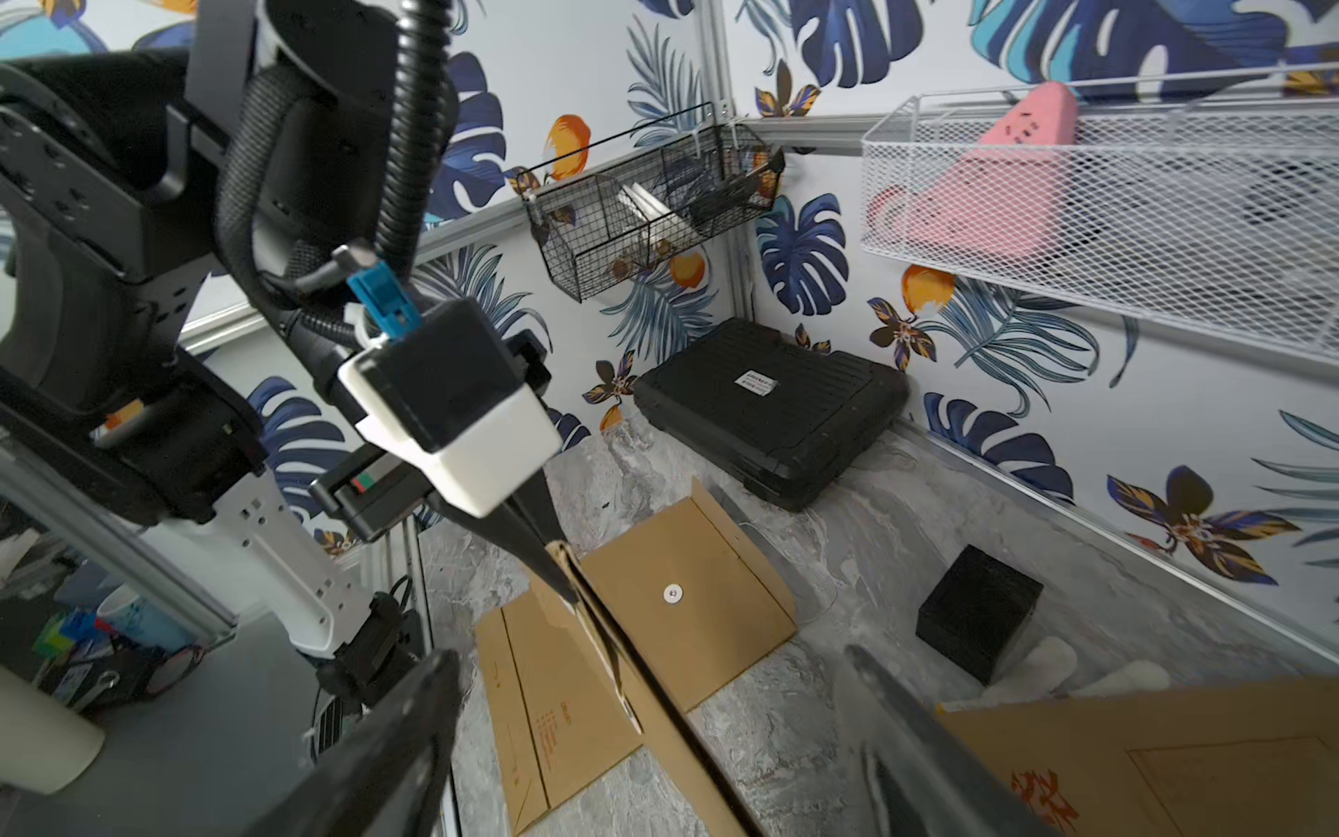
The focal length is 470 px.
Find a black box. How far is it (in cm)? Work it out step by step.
Pixel: (978, 605)
Edge pixels: (947, 657), (1003, 563)
Span in the image = sqrt((1003 - 947)**2 + (657 - 563)**2) = 109 px
Actual span ~ 10.8 cm
Depth = focal length * actual span / span in the image = 470 * 10.8 / 109 = 46.6 cm
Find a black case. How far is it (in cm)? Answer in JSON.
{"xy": [788, 437], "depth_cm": 65.3}
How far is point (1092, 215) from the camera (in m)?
0.344
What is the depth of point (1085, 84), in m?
0.378
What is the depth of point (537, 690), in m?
0.542
